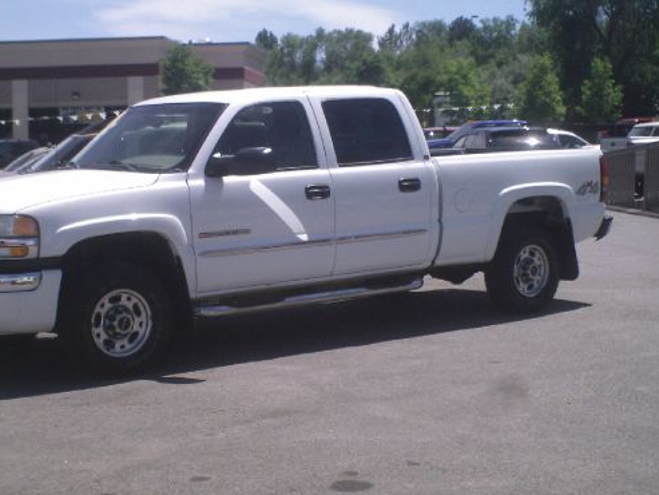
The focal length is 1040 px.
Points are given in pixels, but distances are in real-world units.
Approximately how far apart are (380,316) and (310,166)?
7.19ft

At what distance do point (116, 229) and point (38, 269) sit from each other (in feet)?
2.05

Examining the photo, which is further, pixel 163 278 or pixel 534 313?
pixel 534 313

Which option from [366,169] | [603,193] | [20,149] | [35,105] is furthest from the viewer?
[35,105]

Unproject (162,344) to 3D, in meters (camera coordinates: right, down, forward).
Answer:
(-1.25, 0.72, 7.73)

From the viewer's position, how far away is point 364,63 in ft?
215

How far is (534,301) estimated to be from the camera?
1001cm

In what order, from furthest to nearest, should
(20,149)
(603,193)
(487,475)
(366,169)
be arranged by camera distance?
1. (20,149)
2. (603,193)
3. (366,169)
4. (487,475)

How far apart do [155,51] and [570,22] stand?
1168 inches

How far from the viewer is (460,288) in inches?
468

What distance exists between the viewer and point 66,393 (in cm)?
714

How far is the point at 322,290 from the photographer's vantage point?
337 inches

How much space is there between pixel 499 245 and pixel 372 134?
5.79ft

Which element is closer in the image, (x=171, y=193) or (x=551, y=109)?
(x=171, y=193)

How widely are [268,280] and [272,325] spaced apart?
1654 millimetres

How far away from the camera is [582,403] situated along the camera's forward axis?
6.80 metres

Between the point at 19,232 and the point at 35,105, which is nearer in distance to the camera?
the point at 19,232

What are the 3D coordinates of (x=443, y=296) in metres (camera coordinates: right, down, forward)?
(1.22, 0.53, 11.27)

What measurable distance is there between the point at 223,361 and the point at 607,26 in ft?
220

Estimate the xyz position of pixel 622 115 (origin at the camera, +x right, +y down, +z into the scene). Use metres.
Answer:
(19.43, -8.75, 69.72)

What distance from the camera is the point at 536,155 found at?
32.7 feet

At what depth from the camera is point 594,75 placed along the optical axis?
60.4m

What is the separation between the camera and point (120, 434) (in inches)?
242
